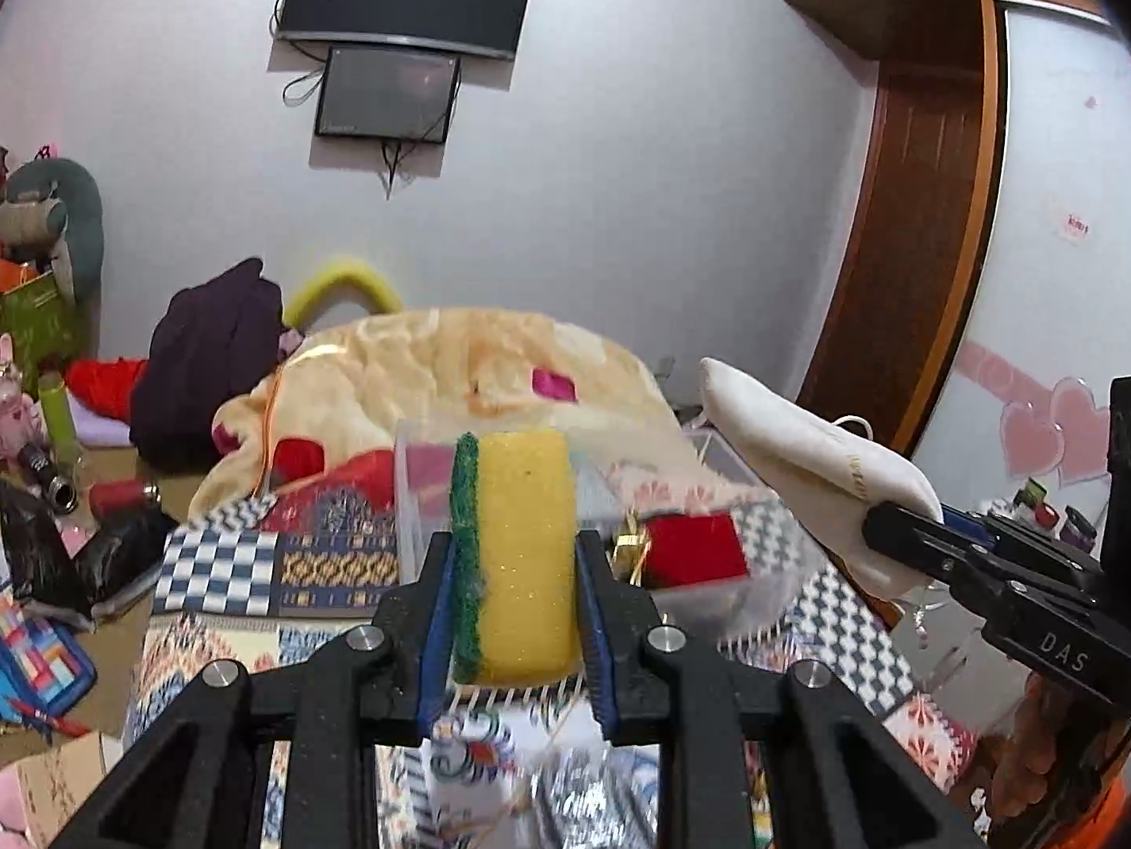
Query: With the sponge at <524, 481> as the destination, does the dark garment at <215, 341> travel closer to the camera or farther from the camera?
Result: closer
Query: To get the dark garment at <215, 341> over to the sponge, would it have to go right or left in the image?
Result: right
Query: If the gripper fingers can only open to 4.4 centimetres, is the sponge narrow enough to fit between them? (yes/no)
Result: yes
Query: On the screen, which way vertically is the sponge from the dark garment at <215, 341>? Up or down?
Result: down
